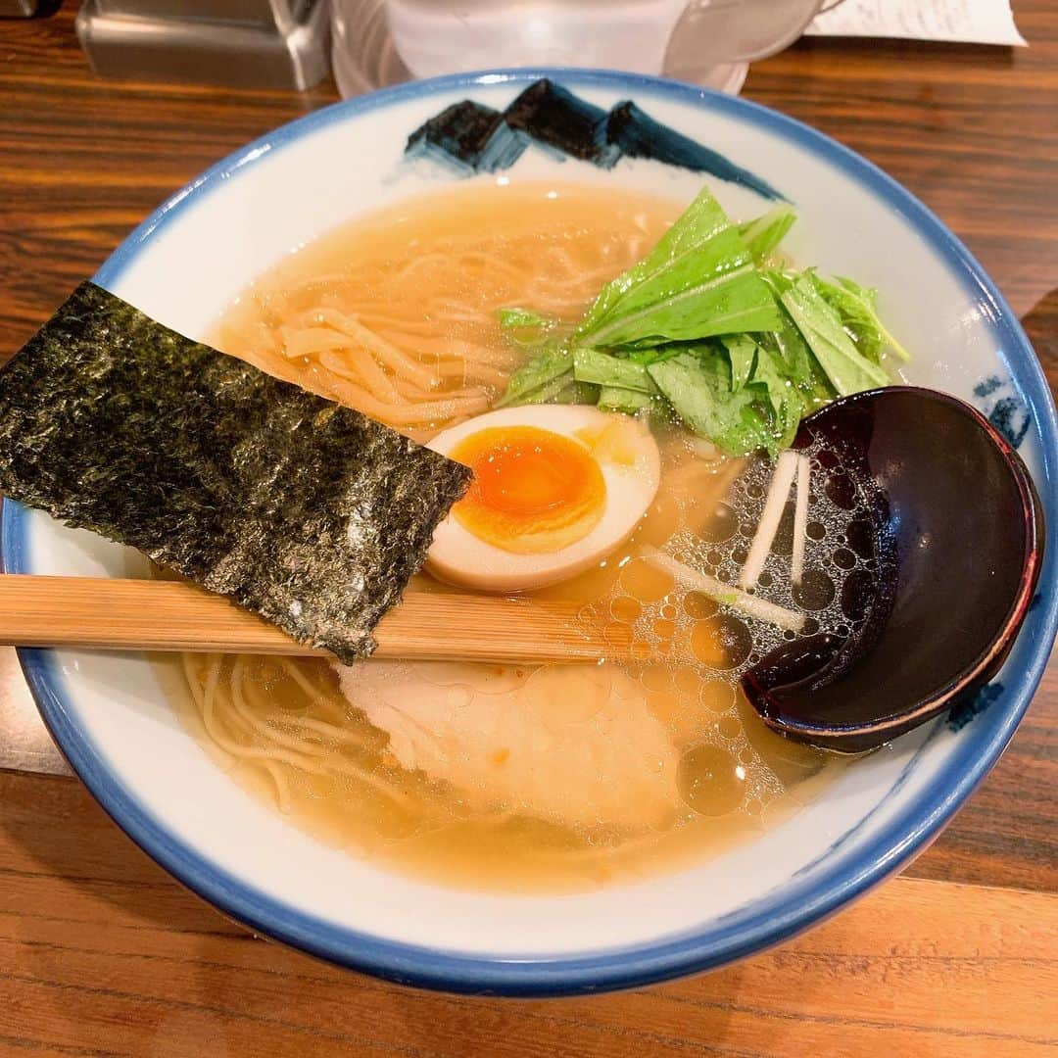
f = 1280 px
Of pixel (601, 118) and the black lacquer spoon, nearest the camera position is the black lacquer spoon.
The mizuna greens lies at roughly 27.9 centimeters from the camera.
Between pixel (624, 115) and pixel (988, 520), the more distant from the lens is pixel (624, 115).
